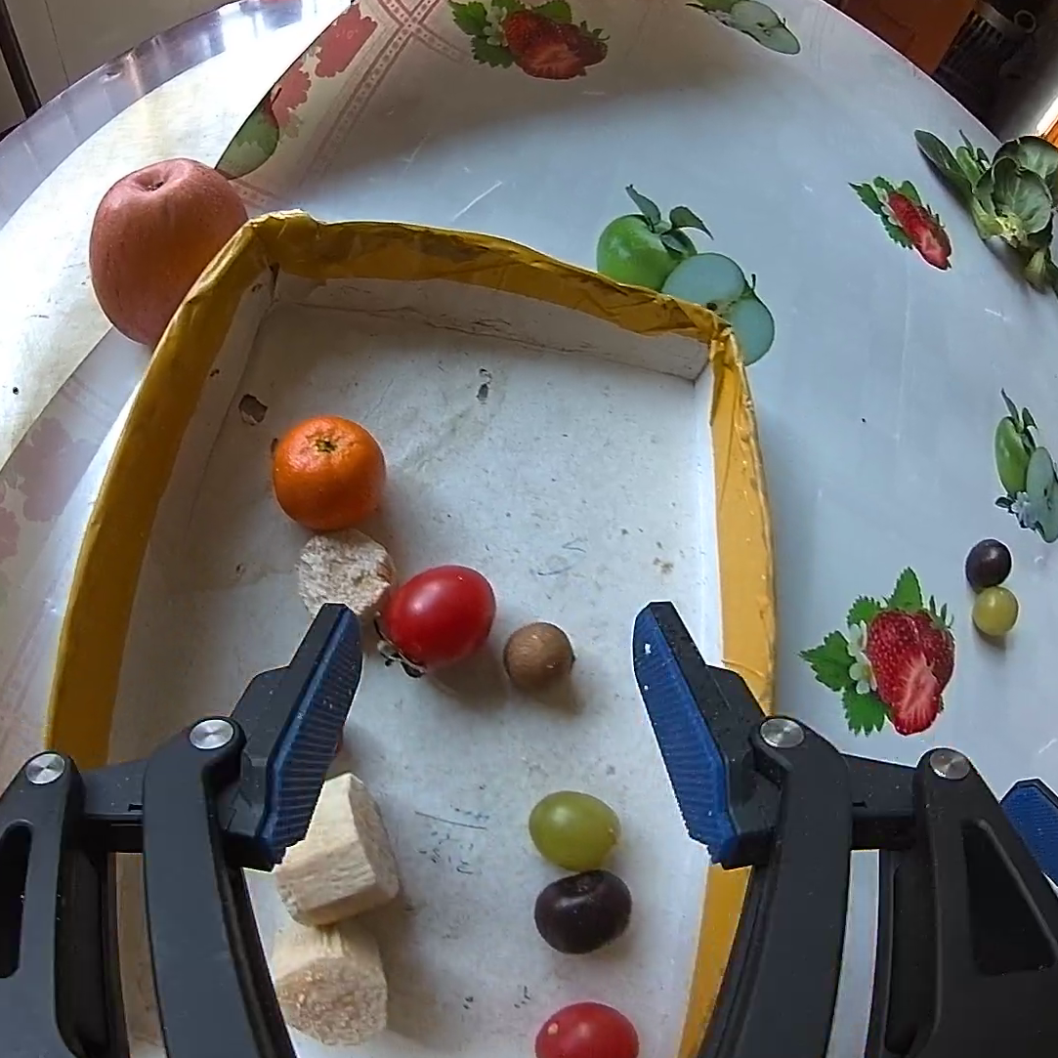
Prompt: Tell me how wide the cherry tomato at column 436, row 619 is. A rough figure will do.
Response: 3 centimetres

Prompt: Distance from the pale rough chunk at column 343, row 870 to the apple at column 164, row 218? A rough figure will do.
Response: 21 centimetres

